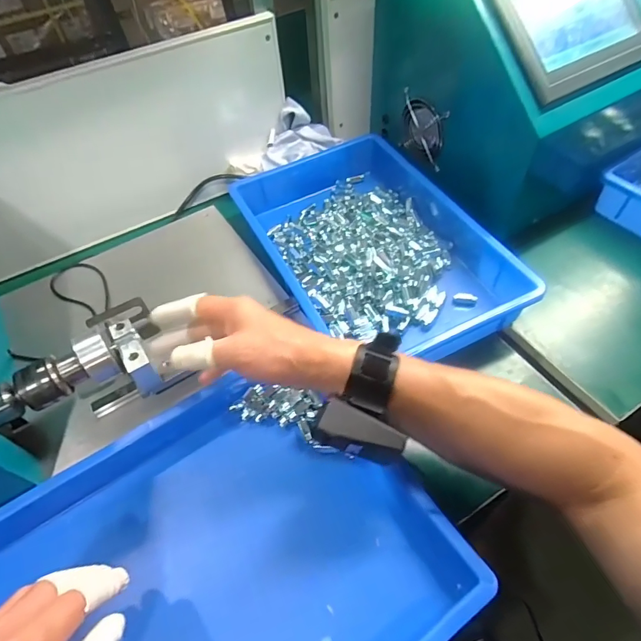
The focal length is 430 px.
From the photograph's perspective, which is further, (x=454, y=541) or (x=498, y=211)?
(x=498, y=211)

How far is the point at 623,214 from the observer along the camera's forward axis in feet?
1.91

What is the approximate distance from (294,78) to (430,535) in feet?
2.12

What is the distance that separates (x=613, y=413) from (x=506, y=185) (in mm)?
281

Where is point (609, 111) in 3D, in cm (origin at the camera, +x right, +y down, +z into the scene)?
(47.5, -34.5, 71.3)

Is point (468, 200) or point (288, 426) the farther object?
point (468, 200)

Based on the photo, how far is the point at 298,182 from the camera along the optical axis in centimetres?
65.7

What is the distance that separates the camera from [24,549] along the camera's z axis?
15.27 inches

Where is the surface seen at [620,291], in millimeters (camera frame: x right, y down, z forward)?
(373, -36, 538)

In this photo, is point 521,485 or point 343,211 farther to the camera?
point 343,211

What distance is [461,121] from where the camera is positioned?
547mm

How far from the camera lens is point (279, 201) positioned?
2.151 feet

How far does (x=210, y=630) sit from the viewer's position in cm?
34.3

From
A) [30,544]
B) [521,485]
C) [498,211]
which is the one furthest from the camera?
[498,211]

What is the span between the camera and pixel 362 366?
337mm

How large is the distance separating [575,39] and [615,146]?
27.8cm

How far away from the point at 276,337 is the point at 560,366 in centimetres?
33.5

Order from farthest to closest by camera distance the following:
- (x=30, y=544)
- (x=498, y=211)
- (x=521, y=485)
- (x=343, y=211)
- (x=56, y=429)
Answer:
1. (x=343, y=211)
2. (x=498, y=211)
3. (x=56, y=429)
4. (x=30, y=544)
5. (x=521, y=485)

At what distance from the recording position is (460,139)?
1.825 feet

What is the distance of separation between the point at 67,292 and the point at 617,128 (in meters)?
0.86

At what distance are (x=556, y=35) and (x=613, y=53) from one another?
0.245ft

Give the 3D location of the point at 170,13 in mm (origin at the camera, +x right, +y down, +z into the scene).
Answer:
(-681, -1392, 1958)

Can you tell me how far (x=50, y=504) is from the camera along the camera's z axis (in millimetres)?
398
